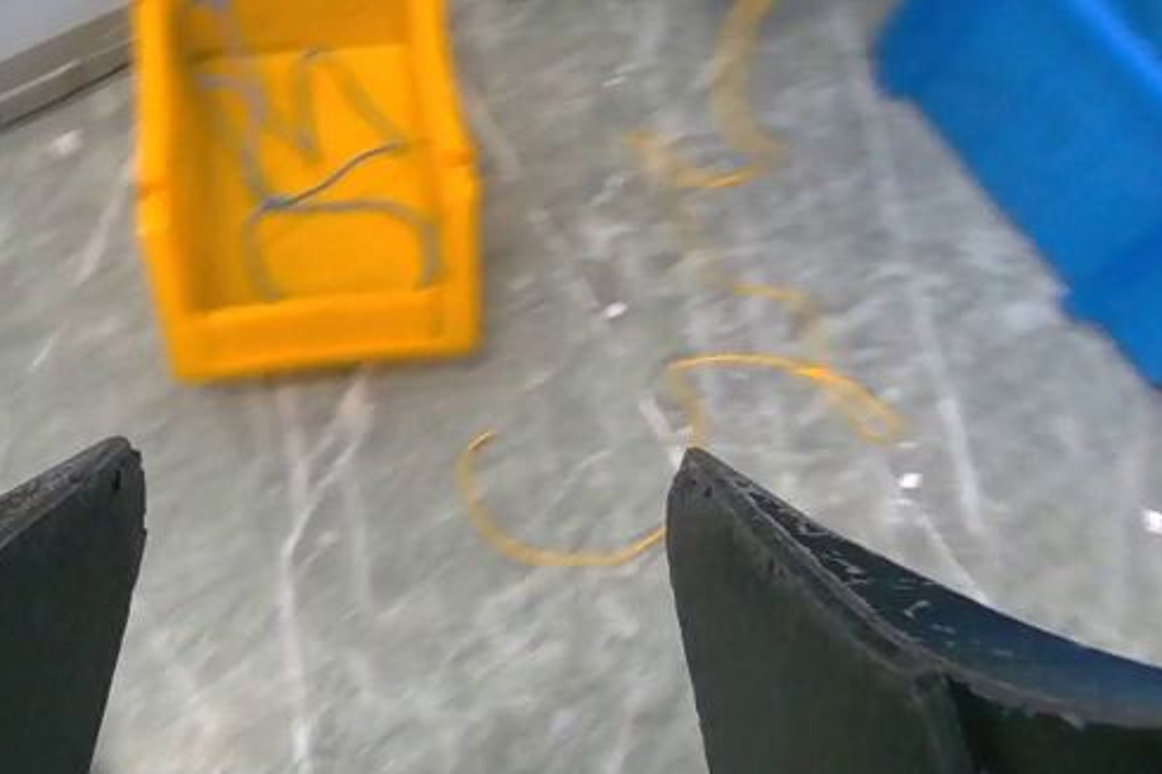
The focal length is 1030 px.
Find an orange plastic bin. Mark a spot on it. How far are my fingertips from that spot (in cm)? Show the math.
Where the fingertips would meet: at (405, 465), depth ~ 14.9 cm
Orange plastic bin: at (306, 171), depth ~ 46.1 cm
Forward = object depth - fingertip depth = 46.1 - 14.9 = 31.2 cm
Right of the fingertips ~ -5.7 cm
Down from the fingertips ~ -9.6 cm
Straight-line distance = sqrt(forward**2 + right**2 + down**2) = sqrt(31.2**2 + (-5.7)**2 + (-9.6)**2) = 33.1 cm
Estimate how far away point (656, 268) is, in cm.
45.9
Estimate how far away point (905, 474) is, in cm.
42.9
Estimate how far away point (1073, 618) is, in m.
0.410
